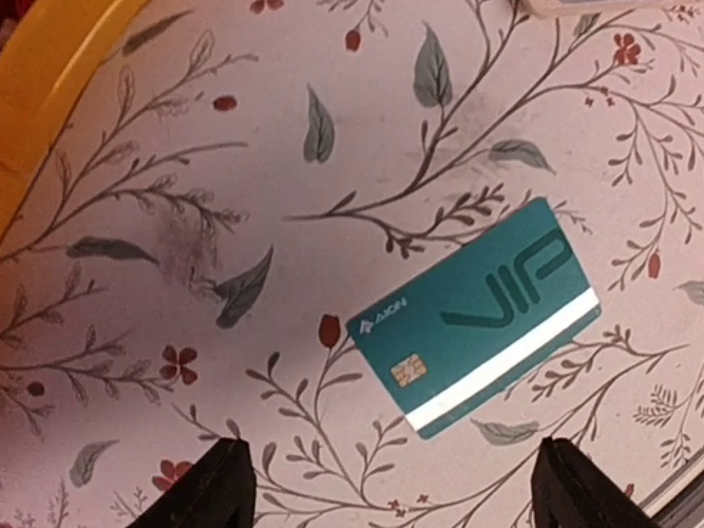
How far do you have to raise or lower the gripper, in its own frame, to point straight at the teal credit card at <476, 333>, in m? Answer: Go 0.023 metres down.
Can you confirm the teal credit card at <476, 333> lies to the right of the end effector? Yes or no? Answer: yes
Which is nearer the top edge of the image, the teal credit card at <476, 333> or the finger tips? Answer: The teal credit card at <476, 333> is nearer the top of the image than the finger tips.
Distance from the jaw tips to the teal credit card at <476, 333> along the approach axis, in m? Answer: 0.073 metres in the pointing direction.
